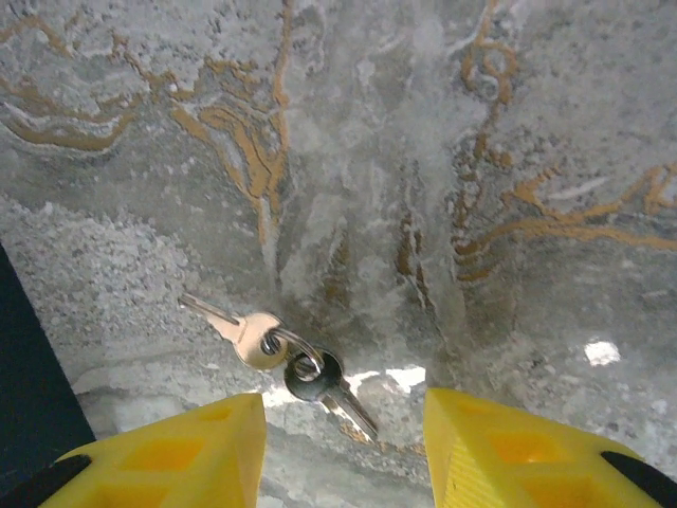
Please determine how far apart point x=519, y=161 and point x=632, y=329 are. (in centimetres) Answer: 4.2cm
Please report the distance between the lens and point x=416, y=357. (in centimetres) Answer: 9.5cm
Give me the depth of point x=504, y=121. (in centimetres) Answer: 7.7cm
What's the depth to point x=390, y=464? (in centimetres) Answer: 10.6cm
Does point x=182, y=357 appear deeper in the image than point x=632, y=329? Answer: yes
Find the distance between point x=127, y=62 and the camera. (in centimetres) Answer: 8.9cm
